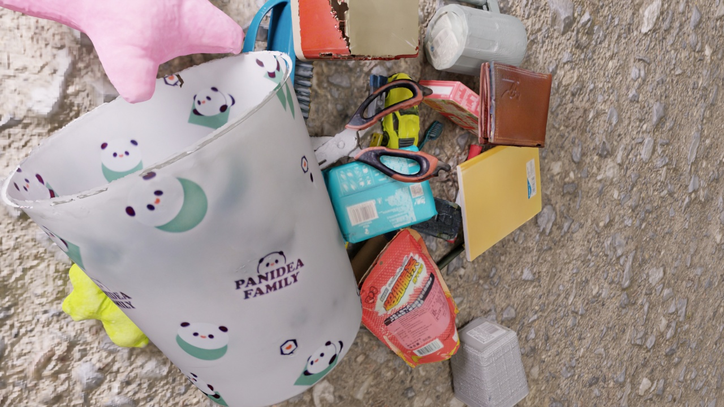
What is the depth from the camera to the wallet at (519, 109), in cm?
65.7
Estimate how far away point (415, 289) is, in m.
0.64
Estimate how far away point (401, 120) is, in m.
0.64
